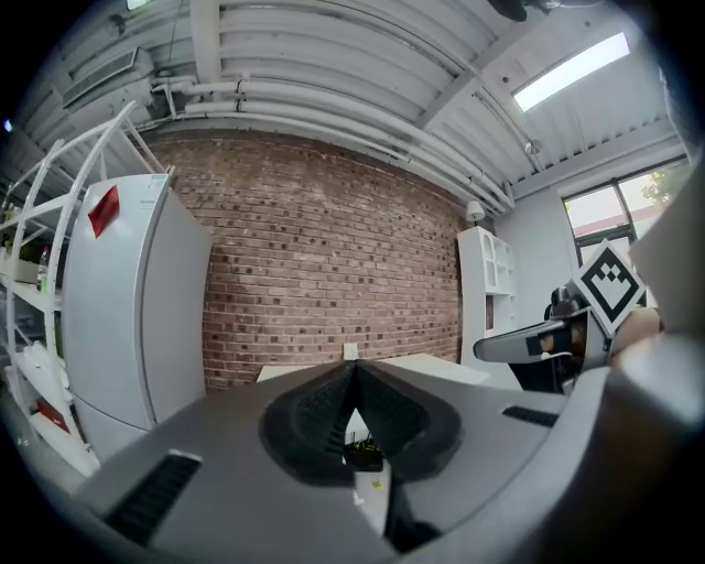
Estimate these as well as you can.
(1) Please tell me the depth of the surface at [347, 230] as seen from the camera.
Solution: About 116.1 centimetres.
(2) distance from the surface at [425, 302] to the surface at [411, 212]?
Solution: About 83.4 centimetres.
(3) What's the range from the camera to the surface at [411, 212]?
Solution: About 143.0 centimetres.
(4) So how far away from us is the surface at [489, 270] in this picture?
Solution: About 136.3 centimetres.
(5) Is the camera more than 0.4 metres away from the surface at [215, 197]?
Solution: Yes.
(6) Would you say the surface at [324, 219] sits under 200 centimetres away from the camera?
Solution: Yes.
